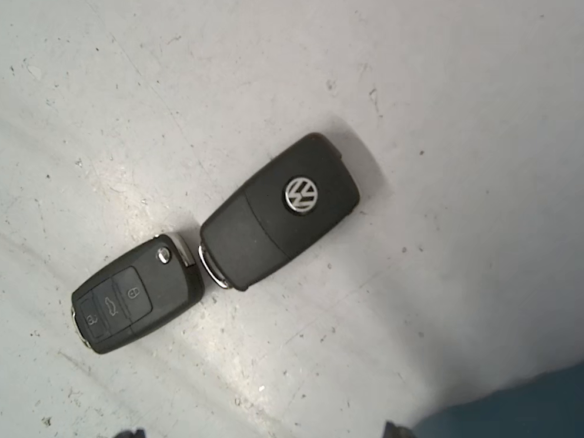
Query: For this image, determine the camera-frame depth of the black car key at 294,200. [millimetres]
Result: 146
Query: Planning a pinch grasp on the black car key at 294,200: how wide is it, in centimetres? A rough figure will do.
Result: 3
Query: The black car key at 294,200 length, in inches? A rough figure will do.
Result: 3
